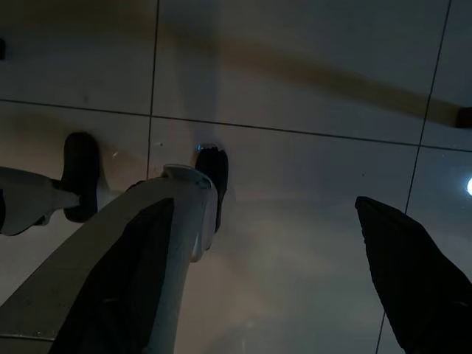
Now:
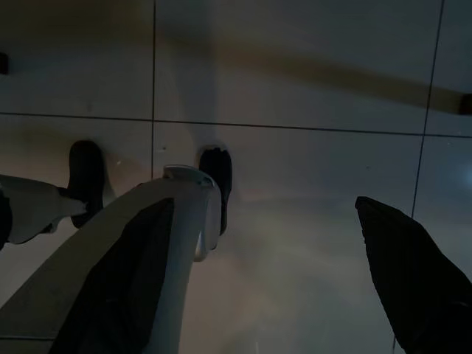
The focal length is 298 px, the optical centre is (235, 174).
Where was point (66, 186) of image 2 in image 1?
[59, 179]
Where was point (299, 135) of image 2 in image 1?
[297, 139]
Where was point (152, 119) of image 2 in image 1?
[150, 115]
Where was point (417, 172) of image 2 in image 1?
[411, 181]
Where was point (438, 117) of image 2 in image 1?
[435, 129]
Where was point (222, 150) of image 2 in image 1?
[219, 149]
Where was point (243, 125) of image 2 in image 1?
[242, 125]
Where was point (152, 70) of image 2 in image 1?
[153, 65]
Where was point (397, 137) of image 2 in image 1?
[393, 146]
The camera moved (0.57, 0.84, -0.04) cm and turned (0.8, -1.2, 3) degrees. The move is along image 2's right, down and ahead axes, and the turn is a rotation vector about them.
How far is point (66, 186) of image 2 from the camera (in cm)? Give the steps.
Same point in image 1: (59, 179)
Lens distortion: small
With the camera's turn undone = (59, 179) rotated by (-0.8, 1.2, -3) degrees = (68, 192)
Disparity in y = 192 - 186 = 6 px, too small to triangulate
Estimated depth ~ 61.2 cm
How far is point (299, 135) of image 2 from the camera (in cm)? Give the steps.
Same point in image 1: (297, 139)
Lens distortion: small
With the camera's turn undone = (297, 139) rotated by (-0.8, 1.2, -3) degrees = (302, 140)
Disparity in y = 140 - 135 = 5 px, too small to triangulate
Estimated depth ~ 59.8 cm
